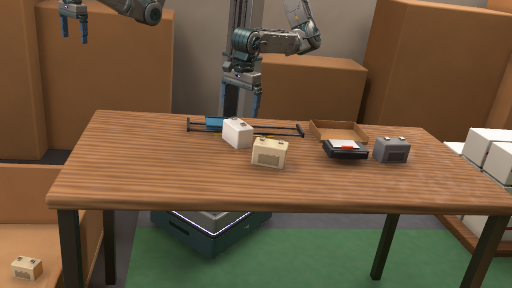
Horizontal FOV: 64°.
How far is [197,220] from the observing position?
6.280 feet

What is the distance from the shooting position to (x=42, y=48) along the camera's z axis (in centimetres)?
252.0

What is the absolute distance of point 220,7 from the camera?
3.09 meters

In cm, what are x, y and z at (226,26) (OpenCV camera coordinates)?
(-22.7, -90.2, 315.8)

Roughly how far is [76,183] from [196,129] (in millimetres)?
470

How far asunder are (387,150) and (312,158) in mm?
242

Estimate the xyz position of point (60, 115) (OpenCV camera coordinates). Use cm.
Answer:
(-128.8, -18.8, 270.9)

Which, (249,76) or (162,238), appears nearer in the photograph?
(249,76)

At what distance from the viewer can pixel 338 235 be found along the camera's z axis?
2.27 meters

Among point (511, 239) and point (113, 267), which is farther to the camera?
point (511, 239)

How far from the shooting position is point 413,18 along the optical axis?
2.72 meters

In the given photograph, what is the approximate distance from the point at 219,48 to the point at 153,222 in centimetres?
160.6

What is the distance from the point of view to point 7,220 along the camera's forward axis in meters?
1.97

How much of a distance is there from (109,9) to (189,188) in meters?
1.95

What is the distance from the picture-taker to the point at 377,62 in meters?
3.07

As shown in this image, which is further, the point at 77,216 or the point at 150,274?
the point at 150,274

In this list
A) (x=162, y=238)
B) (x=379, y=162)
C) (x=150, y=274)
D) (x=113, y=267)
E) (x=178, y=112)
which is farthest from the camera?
(x=178, y=112)

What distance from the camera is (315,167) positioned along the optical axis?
1253 mm

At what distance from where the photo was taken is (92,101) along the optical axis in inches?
106.34

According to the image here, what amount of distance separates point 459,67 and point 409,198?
2160 millimetres

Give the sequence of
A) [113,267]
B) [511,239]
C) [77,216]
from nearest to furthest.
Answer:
[77,216]
[113,267]
[511,239]

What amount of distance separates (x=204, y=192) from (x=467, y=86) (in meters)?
2.62

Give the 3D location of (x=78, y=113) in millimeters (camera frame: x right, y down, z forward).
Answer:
(-1174, -202, 2721)
